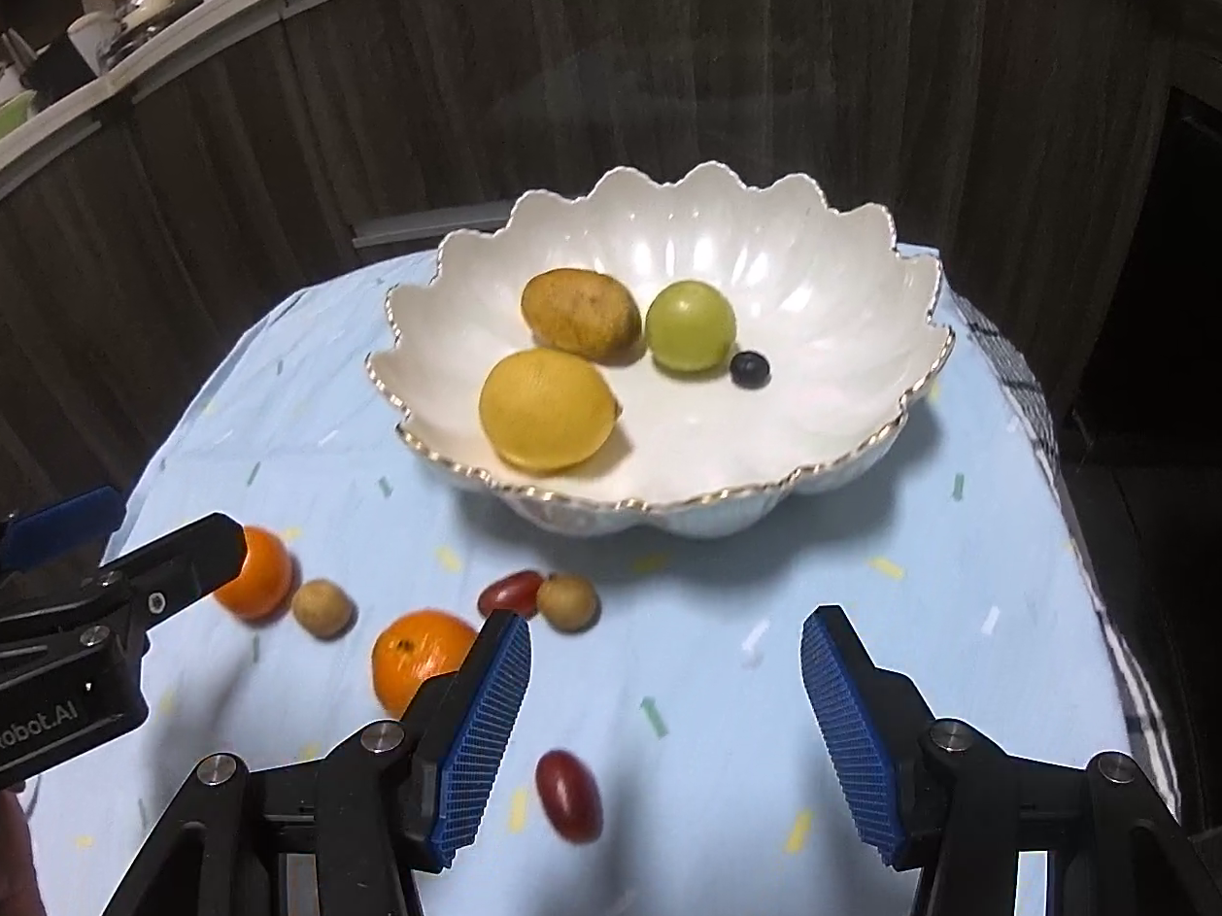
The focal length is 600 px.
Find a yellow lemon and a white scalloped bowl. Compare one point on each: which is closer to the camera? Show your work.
Yellow lemon: pixel (545, 409), depth ≈ 24.5 cm
White scalloped bowl: pixel (820, 286), depth ≈ 33.1 cm
Compare the depths: 24.5 < 33.1
Answer: yellow lemon
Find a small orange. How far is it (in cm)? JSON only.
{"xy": [421, 645], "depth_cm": 19.0}
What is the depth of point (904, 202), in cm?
57.9
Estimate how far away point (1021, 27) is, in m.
0.397
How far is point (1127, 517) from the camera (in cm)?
55.8
